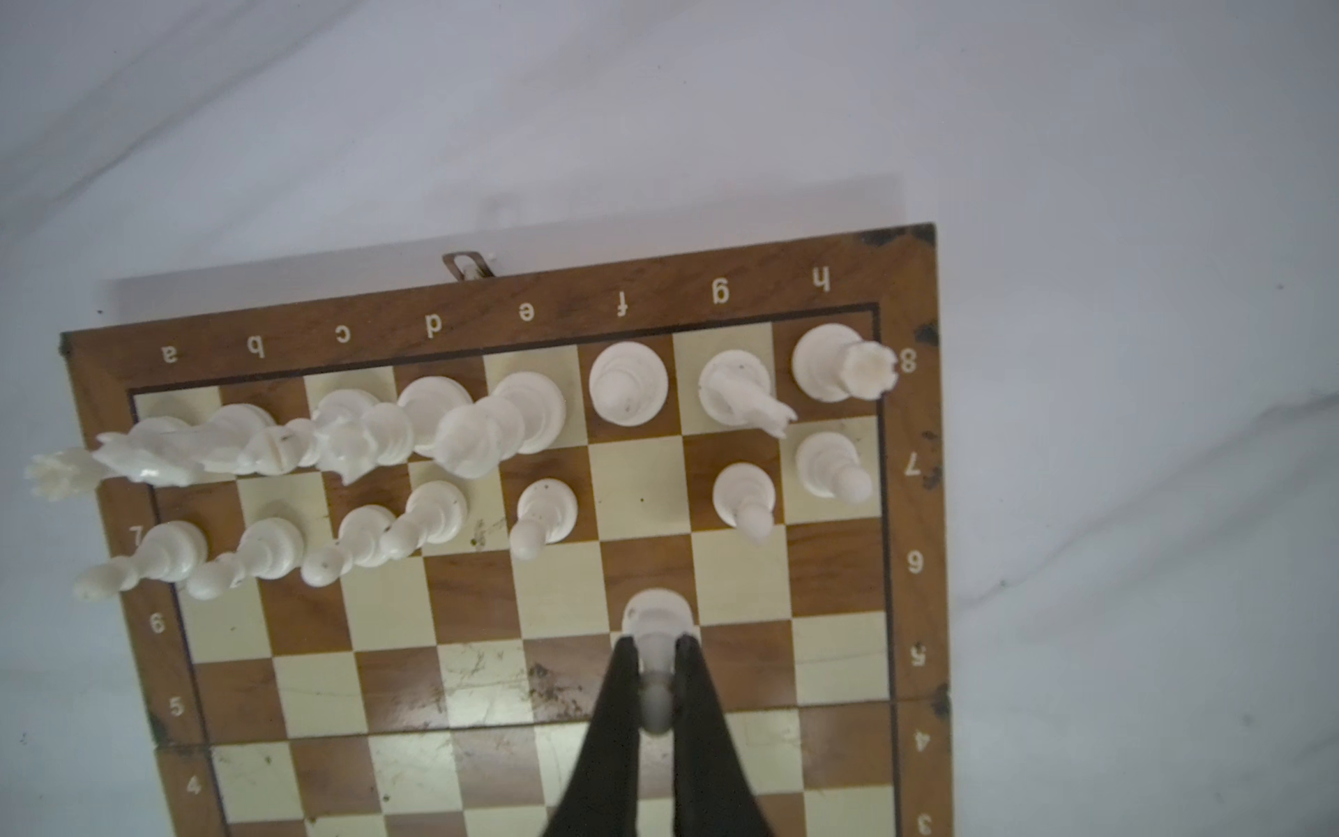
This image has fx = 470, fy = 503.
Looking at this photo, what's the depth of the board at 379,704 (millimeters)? 139 mm
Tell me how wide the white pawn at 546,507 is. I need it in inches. 0.6 in
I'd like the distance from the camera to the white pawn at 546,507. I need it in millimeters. 118 mm
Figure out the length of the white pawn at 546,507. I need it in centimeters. 2.1 cm
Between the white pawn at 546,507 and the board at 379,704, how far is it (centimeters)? 8.4 cm
